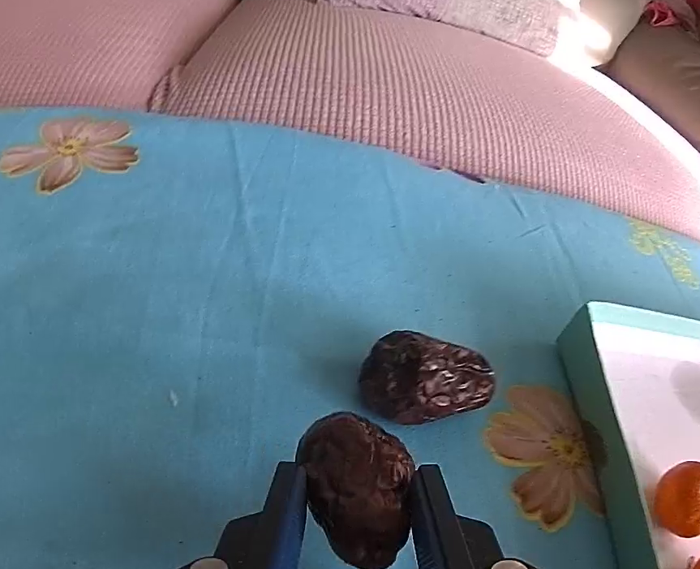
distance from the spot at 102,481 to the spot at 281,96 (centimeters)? 32.4 cm
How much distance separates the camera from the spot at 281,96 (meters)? That's 0.382 m.
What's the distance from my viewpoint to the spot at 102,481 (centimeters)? Approximately 14.3 cm.
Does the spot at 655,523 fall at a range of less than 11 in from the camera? Yes
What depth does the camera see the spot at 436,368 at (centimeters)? The camera is 18.1 cm from the spot at 436,368.
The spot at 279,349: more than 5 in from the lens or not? Yes
